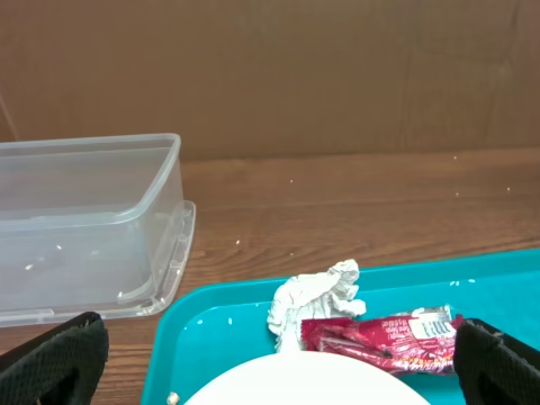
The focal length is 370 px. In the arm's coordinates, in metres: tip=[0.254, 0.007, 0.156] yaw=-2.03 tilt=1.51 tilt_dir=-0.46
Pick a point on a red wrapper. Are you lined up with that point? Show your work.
Red wrapper: at (402, 342)
Spot straight below the gripper: below the image
Offset right in the image ≈ 0.087 m
Offset up in the image ≈ 0.119 m
Image right, in the arm's axes = (cos(yaw), sin(yaw)) = (cos(-2.03), sin(-2.03)) = (-0.443, -0.896)
Image up, in the arm's axes = (-sin(yaw), cos(yaw)) = (0.896, -0.443)
Move = offset right × image right + offset up × image up = 0.087 × (-0.443, -0.896) + 0.119 × (0.896, -0.443) = (0.068, -0.131) m
Goal = tip + move = (0.254, 0.007) + (0.068, -0.131) = (0.322, -0.124) m
Distance to move = √(0.068² + (-0.131)²) = 0.148 m
Lined up (within 0.02 m)? 0.148 ≥ 0.02, so no
